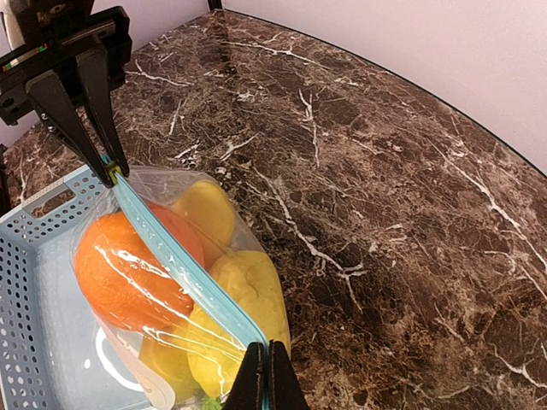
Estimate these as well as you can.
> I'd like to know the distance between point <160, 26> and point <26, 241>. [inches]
Approximately 25.6 inches.
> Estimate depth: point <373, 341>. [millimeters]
Roughly 272 millimeters.
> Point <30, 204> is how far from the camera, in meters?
0.303 meters from the camera.
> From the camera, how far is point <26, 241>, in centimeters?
The camera is 32.8 centimeters from point <26, 241>.
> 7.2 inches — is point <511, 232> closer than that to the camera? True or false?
false
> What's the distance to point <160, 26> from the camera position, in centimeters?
Roughly 67.2 centimeters from the viewpoint.
